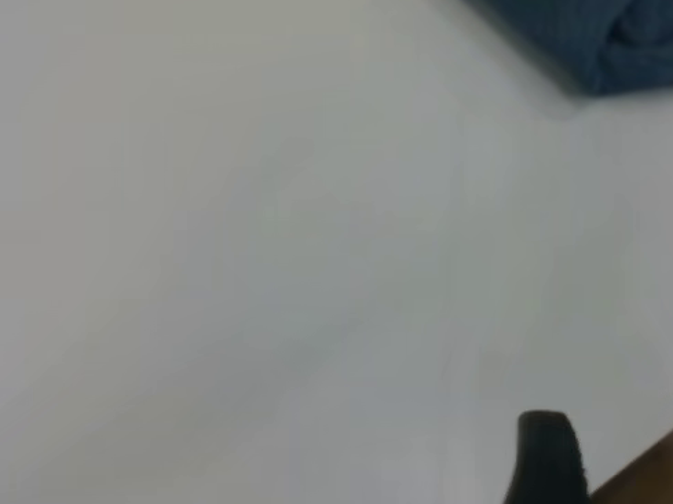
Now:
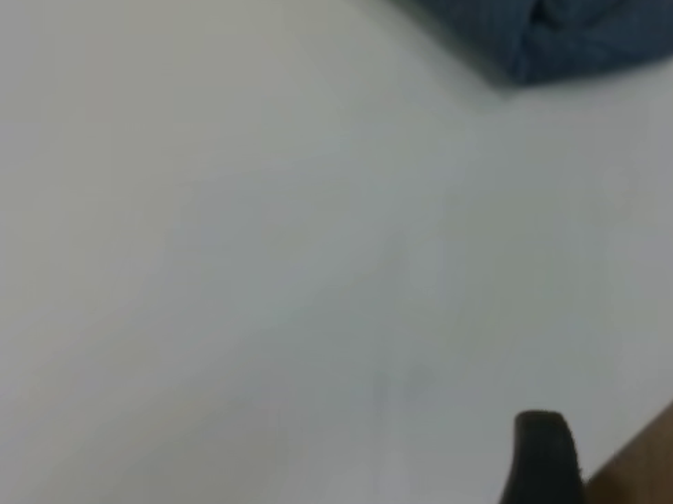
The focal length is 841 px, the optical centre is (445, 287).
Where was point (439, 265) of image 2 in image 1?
[511, 266]
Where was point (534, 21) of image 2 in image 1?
[611, 40]
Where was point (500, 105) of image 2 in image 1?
[573, 115]
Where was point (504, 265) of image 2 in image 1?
[570, 268]
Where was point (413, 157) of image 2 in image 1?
[491, 164]
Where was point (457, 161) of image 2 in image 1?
[531, 169]
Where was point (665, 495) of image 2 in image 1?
out of view
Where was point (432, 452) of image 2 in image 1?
[498, 436]
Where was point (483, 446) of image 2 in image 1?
hidden
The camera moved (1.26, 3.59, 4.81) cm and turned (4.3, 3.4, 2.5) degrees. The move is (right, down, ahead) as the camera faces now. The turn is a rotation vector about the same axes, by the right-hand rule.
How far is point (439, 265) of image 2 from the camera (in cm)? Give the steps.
Match in image 1: (511, 266)
Lens distortion: small
Without the rotation = (511, 266) rotated by (-4.3, -3.4, -2.5) degrees = (461, 327)
Parallax in y = 327 - 265 = 62 px
Pixels from centre = 327 - 287 = 40 px
Depth = (focal length · move down - pixels from centre · move ahead) / parallax = (841 · 3.59 - 40 · 4.81) / 62 = (3019.19 - 192.4) / 62 = 2826.79 / 62 = 45.6 cm
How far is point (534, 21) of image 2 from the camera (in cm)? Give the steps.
Match in image 1: (611, 40)
Lens distortion: small
Without the rotation = (611, 40) rotated by (-4.3, -3.4, -2.5) degrees = (548, 103)
Parallax in y = 103 - 21 = 82 px
Pixels from centre = 103 - 287 = -184 px
Depth = (focal length · move down - pixels from centre · move ahead) / parallax = (841 · 3.59 - (-184) · 4.81) / 82 = (3019.19 - (-885.04)) / 82 = 3904.23 / 82 = 47.6 cm
